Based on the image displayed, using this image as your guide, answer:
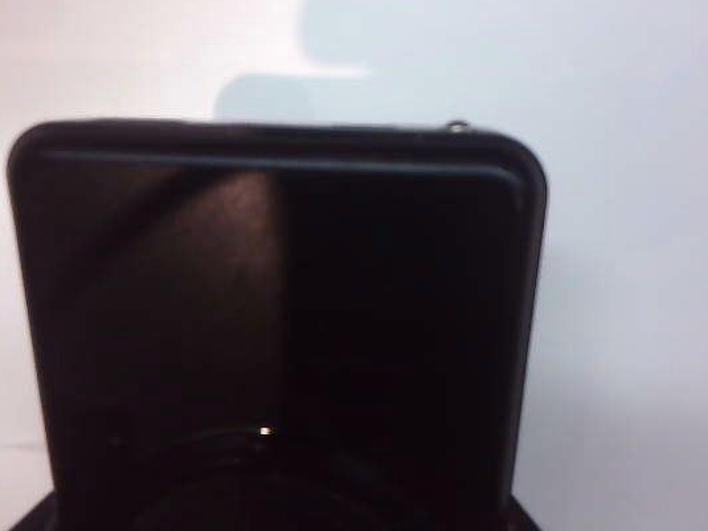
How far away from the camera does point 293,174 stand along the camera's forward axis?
0.233 ft

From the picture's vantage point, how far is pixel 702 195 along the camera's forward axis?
120 millimetres

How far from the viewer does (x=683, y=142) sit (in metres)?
0.119

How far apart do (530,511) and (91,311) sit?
4.33 inches

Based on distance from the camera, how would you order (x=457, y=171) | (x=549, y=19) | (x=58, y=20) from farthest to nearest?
(x=58, y=20)
(x=549, y=19)
(x=457, y=171)

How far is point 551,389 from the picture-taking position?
13.4 cm

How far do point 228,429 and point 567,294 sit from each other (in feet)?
0.264

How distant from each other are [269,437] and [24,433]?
0.406ft

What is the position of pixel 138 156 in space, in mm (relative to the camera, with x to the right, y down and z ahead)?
(-26, -13, 72)

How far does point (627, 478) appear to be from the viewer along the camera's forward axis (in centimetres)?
13.4

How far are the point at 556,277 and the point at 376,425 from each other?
67mm

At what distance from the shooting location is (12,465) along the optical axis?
0.173 m

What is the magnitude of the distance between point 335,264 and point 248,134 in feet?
0.062

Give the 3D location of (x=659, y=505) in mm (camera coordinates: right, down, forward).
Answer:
(67, 52, 134)

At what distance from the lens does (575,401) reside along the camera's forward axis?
0.438 ft

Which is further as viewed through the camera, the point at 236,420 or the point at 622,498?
the point at 622,498

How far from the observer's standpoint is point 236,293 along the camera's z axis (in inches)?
2.99

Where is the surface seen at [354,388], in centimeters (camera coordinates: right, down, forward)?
(0.0, 1.6, 7.8)

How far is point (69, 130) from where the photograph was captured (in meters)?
0.074

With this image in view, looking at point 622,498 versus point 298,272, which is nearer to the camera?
point 298,272

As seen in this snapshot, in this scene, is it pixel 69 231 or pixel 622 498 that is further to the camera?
pixel 622 498

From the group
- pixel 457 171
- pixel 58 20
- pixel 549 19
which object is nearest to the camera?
pixel 457 171

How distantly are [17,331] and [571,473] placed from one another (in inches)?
5.73
